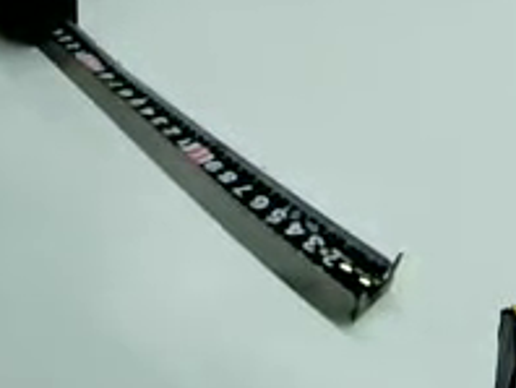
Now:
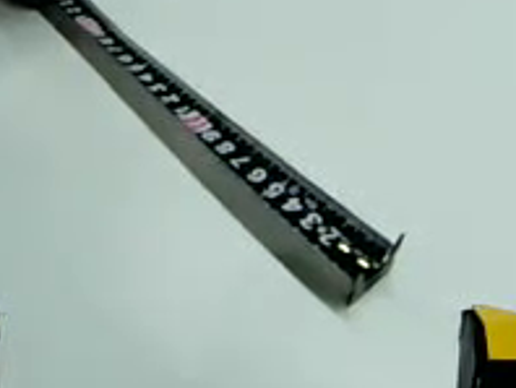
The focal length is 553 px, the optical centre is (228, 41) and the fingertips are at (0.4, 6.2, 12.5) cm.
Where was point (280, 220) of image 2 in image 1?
[283, 243]
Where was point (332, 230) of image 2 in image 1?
[334, 251]
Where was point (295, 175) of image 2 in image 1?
[296, 201]
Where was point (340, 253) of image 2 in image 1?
[342, 273]
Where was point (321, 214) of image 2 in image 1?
[323, 237]
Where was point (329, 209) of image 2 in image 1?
[330, 232]
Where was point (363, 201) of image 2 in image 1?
[361, 222]
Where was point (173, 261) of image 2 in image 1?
[181, 286]
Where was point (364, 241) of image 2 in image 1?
[365, 261]
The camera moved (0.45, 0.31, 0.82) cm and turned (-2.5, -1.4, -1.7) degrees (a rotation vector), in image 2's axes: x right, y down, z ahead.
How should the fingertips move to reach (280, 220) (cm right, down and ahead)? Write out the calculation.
Match in image 1: (283, 243)
Lens distortion: noticeable, but triangulation still works here
Corrected for the turn = (283, 243) rotated by (2.5, 1.4, 1.7) degrees = (290, 218)
Disparity in x = 290 - 280 = 10 px
Pixels from centre = 290 - 228 = 62 px
Depth = (focal length × move right - pixels from centre × move ahead) / disparity = (553 × 0.45 - 62 × 0.82) / 10 = (248.85 - 50.84) / 10 = 198.01 / 10 = 19.8 cm
Right of the camera ≈ 1.9 cm
Down from the camera ≈ 6.6 cm
Offset = (right, down, depth) - fingertips = (1.9, 6.6, 19.8) - (0.4, 6.2, 12.5) = (1.5, 0.4, 7.3) cm
Between the fingers? no
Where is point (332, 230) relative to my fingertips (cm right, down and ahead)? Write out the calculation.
Match in image 1: (334, 251)
Lens distortion: too large to triangulate
Depth by eye ≈ 18.8 cm
Right of the camera ≈ 3.7 cm
Down from the camera ≈ 6.8 cm
Offset = (right, down, depth) - fingertips = (3.7, 6.8, 18.8) - (0.4, 6.2, 12.5) = (3.3, 0.6, 6.3) cm
Between the fingers? no
